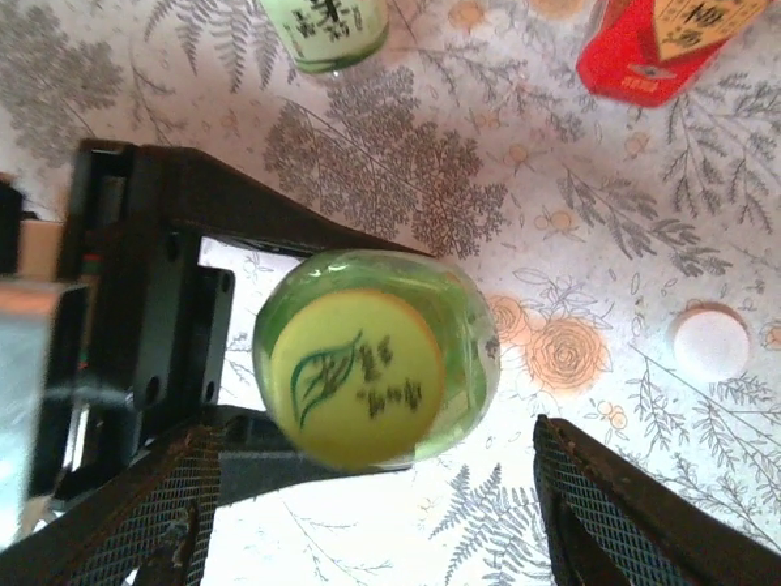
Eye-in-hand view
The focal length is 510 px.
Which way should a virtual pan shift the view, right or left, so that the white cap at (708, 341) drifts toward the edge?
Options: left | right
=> left
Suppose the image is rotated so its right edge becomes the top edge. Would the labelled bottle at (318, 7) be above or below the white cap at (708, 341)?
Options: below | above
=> below
